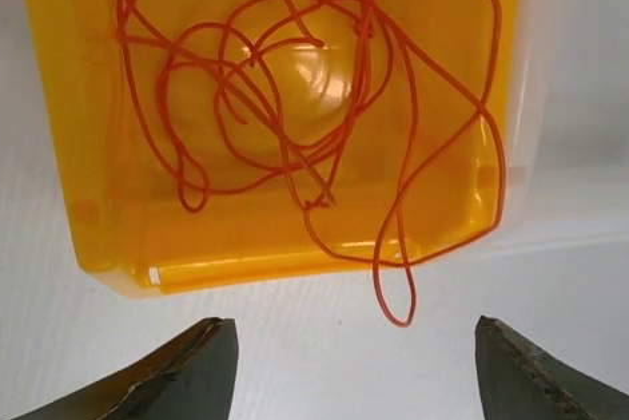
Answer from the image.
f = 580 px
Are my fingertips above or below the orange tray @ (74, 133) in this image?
Below

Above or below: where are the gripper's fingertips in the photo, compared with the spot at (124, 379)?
Above

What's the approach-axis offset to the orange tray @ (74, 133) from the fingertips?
Approximately 0.032 m

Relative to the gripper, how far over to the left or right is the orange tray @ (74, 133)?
Left by 0.069 m

